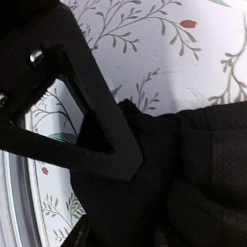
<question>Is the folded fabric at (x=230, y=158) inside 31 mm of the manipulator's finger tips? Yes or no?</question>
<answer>No</answer>
